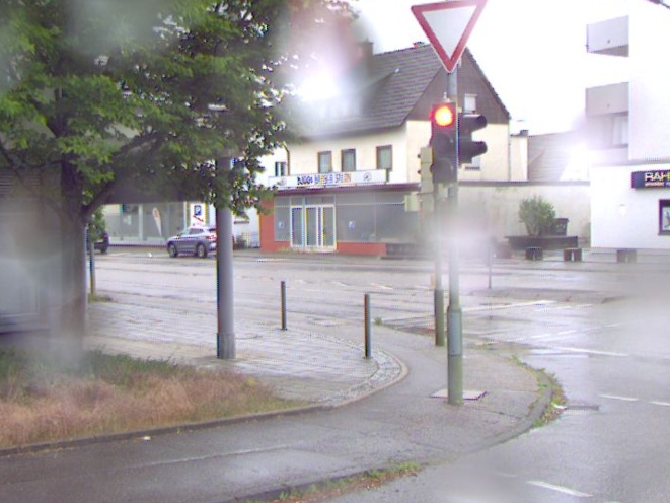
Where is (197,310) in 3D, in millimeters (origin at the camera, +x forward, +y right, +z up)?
(22106, -3100, -1274)

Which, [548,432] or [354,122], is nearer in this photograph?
[548,432]

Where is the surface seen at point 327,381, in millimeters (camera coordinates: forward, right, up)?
(11786, -113, -1459)

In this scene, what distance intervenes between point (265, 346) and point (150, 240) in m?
49.8

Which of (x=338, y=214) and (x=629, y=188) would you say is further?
(x=338, y=214)

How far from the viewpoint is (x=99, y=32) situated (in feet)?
26.3

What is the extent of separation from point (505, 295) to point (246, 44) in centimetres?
1627

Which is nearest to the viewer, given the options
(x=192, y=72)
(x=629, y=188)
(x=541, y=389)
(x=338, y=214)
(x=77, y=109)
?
(x=77, y=109)

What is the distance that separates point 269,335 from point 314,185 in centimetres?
3695

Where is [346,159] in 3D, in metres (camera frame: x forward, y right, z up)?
(55.26, 0.49, 4.78)

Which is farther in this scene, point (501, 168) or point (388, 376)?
point (501, 168)

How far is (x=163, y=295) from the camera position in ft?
88.2

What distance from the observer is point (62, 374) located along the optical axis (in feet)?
27.5

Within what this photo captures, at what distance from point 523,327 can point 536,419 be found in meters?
8.95

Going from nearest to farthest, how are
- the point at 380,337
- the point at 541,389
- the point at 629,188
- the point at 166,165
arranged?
the point at 166,165
the point at 541,389
the point at 380,337
the point at 629,188

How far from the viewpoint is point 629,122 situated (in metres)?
45.5

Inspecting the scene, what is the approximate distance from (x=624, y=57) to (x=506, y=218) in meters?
10.1

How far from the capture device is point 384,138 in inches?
2077

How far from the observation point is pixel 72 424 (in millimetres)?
7440

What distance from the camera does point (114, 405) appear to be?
7982 millimetres

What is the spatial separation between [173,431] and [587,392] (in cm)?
607

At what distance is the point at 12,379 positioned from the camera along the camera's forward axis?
814cm

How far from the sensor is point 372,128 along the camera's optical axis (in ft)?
175
